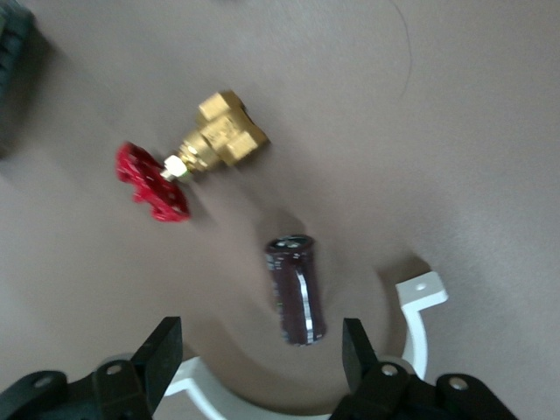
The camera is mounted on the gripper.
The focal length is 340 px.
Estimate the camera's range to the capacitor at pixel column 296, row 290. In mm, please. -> 196 millimetres.
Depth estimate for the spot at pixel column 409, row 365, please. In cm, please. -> 20.5 centimetres.
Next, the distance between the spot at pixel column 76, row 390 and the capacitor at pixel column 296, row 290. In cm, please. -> 11.6 centimetres.
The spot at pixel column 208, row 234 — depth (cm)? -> 22.3 centimetres.
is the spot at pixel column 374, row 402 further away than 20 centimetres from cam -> No.
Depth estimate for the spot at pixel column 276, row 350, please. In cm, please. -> 24.1 centimetres.
